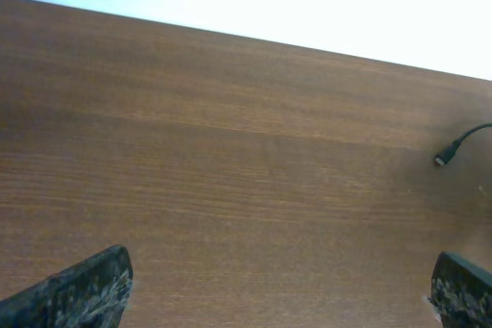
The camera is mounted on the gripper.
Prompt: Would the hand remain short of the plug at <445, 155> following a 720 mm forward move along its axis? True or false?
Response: False.

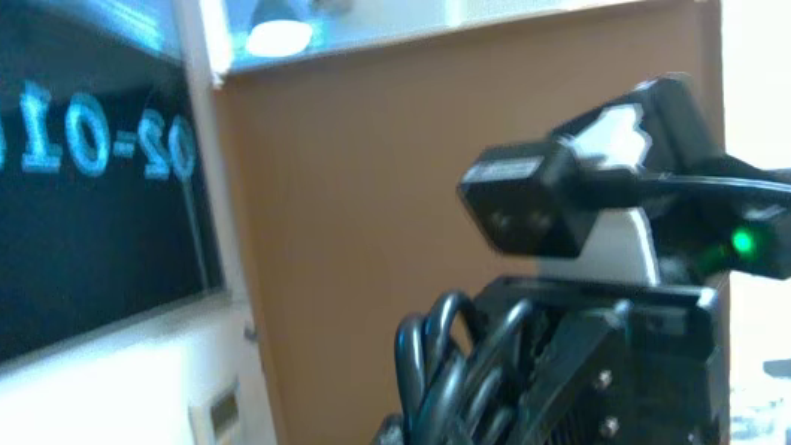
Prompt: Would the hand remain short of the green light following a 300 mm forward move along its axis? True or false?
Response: False.

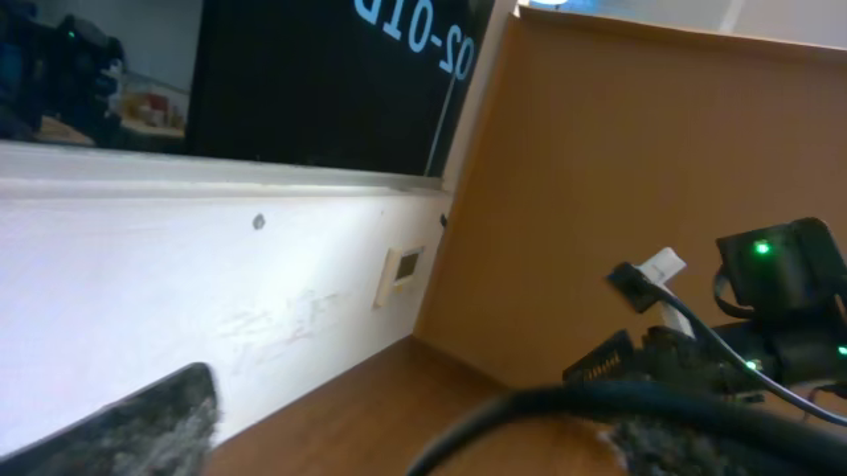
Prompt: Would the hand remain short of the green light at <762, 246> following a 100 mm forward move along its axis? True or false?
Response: True.

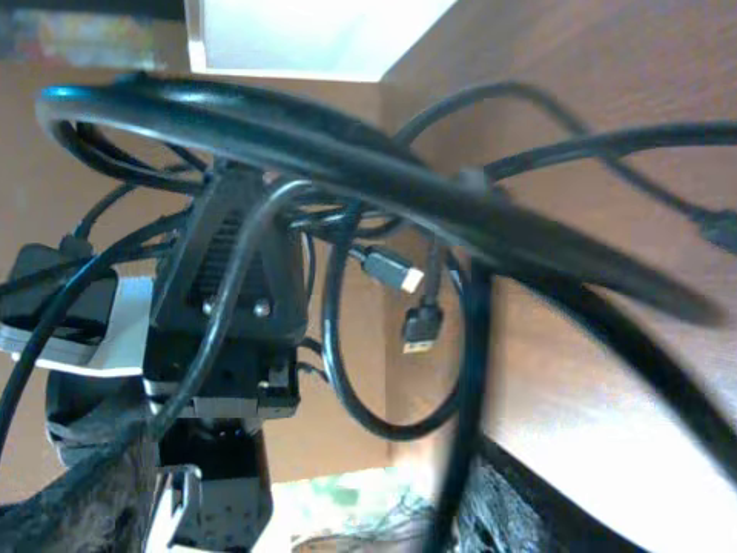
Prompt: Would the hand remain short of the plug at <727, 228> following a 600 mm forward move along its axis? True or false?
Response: False.

